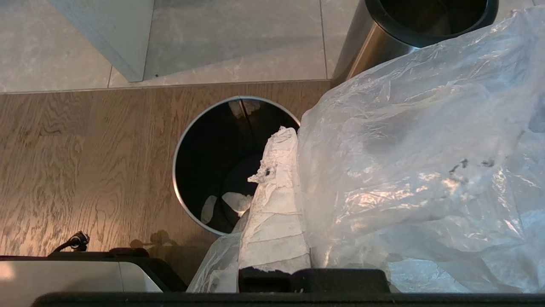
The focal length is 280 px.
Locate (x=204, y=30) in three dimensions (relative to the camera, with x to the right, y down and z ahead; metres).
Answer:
(-0.203, -0.371, 0.819)

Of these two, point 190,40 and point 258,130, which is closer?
point 258,130

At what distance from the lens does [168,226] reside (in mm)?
660

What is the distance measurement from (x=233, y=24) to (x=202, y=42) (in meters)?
0.109

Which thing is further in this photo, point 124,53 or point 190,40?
point 190,40

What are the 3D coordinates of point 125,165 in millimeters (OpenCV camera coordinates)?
(-379, 26, 707)

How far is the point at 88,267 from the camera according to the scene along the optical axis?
0.400m

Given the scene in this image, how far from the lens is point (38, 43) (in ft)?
2.731

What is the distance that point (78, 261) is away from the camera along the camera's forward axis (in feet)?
1.321

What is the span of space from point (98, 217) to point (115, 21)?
47.5cm

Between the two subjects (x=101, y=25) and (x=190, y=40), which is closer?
(x=101, y=25)

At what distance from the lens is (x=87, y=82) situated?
0.783 m

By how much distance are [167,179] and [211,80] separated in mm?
296

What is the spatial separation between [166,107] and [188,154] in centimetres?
38.5

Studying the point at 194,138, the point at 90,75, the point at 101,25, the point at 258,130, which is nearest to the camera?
the point at 194,138

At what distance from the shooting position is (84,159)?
0.716m

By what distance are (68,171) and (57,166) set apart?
0.110 ft

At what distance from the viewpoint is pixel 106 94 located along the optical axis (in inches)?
30.27

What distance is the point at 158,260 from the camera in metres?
0.449

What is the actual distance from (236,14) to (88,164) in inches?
23.45

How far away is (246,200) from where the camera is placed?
2.135 ft

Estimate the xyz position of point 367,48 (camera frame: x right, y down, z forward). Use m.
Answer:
(0.175, -0.196, 0.505)

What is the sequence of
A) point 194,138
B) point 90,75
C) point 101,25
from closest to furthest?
point 194,138 → point 101,25 → point 90,75
